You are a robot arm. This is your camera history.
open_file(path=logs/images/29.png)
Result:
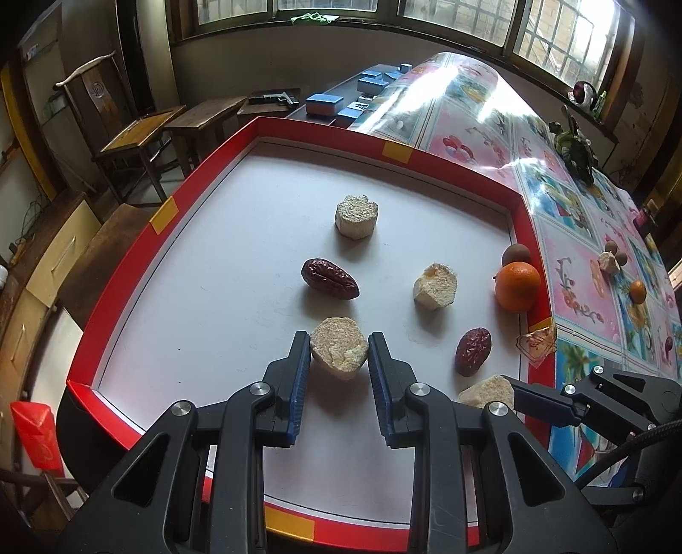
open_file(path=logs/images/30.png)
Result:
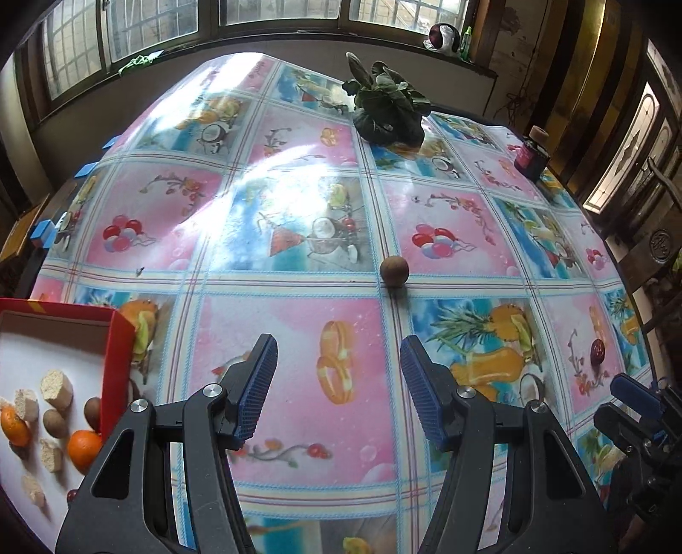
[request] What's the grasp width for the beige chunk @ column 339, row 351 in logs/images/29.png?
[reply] 27 mm
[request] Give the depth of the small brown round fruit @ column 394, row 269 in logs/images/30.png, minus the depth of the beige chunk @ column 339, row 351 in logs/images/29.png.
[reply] 67 mm
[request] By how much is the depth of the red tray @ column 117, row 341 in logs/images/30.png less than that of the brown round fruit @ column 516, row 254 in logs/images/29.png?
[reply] 36 mm
